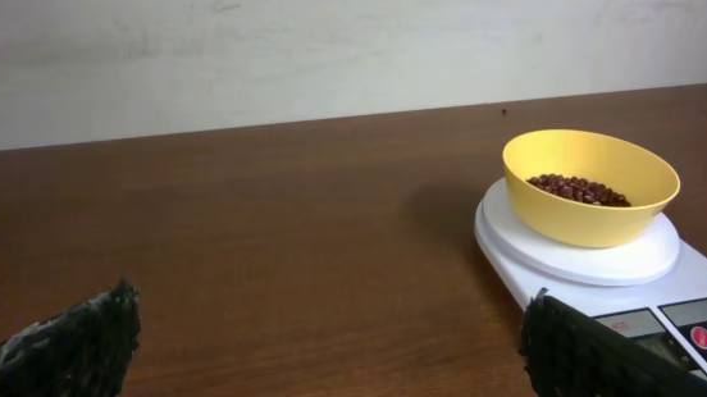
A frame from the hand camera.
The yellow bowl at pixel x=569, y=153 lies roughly 0.349 m from the fingertips.
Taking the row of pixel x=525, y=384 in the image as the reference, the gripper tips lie above it.
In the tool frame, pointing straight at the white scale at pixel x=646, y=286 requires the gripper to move down.
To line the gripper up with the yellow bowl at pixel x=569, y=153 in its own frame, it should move 0.208 m right and 0.080 m down.
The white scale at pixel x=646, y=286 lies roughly 0.295 m from the fingertips.
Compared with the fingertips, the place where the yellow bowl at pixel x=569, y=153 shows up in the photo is higher.
